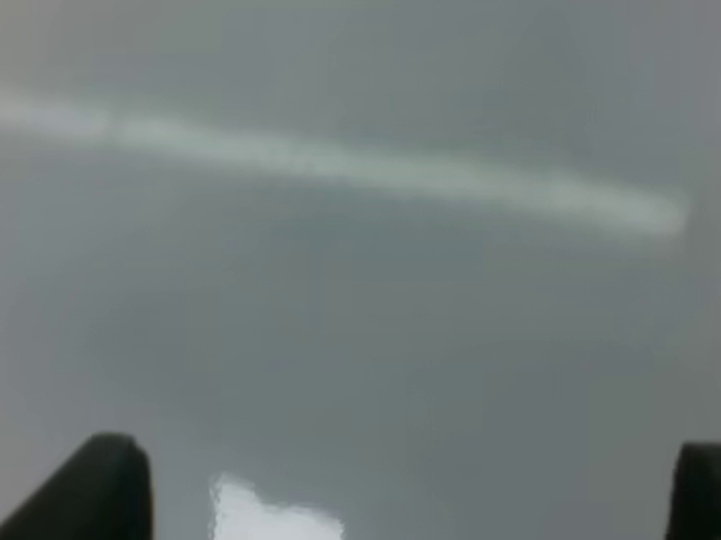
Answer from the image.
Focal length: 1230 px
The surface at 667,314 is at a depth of 0.253 m.
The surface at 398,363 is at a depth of 0.256 m.
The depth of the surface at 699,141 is 0.249 m.
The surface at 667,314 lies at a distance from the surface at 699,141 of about 0.036 m.
